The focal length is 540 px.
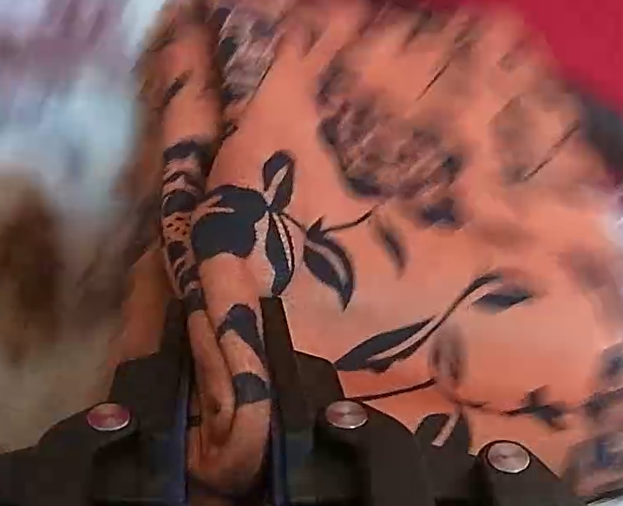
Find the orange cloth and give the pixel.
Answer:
(392, 205)

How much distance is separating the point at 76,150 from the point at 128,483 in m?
0.166

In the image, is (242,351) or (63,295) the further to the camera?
(63,295)

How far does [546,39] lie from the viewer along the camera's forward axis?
504 mm

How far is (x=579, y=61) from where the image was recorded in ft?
1.740

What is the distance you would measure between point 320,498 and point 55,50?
0.224m

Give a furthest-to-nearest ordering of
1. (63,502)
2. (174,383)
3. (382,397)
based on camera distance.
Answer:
(382,397) > (174,383) > (63,502)

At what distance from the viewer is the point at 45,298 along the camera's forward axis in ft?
0.558

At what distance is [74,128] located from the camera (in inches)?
8.07

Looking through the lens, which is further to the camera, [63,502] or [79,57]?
[79,57]

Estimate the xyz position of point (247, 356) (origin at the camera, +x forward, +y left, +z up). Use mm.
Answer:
(98, 11, -19)

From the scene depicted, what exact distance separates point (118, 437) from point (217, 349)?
0.029 meters

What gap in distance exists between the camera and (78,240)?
188 mm

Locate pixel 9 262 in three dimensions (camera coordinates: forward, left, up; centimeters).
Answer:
(16.5, 10.4, -0.6)

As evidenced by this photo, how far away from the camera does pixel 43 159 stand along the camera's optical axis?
0.189 meters

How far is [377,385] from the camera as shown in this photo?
151 millimetres

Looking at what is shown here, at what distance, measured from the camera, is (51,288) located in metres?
0.173
